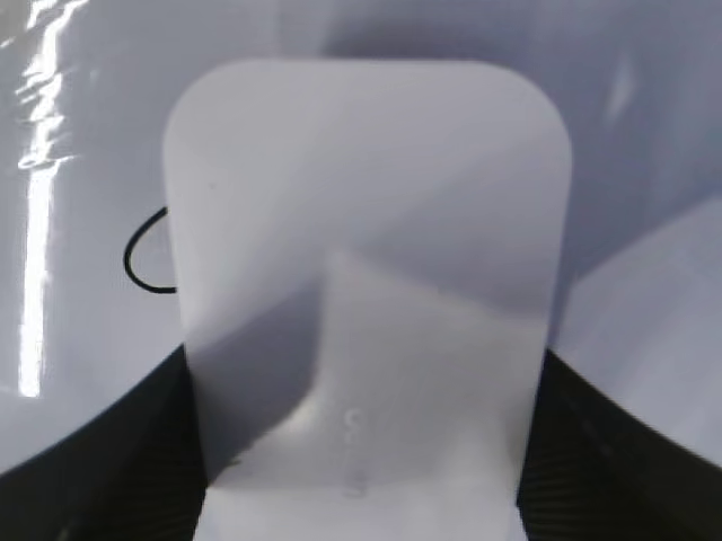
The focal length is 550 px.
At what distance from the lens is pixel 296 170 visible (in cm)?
8.3

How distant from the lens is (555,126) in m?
0.081

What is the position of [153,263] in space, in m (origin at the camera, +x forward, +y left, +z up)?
(0.149, 0.056, -0.004)

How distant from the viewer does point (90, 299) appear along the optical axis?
6.22 inches

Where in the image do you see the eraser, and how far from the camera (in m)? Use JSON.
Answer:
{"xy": [366, 282], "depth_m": 0.089}

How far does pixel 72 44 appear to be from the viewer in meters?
0.125

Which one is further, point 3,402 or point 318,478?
point 3,402

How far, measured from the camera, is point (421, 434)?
0.327 ft

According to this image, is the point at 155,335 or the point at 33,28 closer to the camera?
the point at 33,28

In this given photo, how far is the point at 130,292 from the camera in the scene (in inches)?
6.12

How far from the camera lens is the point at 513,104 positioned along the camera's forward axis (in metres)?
0.079

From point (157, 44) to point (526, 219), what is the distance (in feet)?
0.299

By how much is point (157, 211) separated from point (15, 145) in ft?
0.121

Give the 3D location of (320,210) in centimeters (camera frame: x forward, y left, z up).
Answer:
(8.5, 0.7, 0.6)

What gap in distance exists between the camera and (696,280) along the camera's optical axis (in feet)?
0.502

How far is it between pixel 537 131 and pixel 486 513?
73mm

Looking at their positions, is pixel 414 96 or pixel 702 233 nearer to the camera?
pixel 414 96

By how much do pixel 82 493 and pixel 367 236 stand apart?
1.97 inches
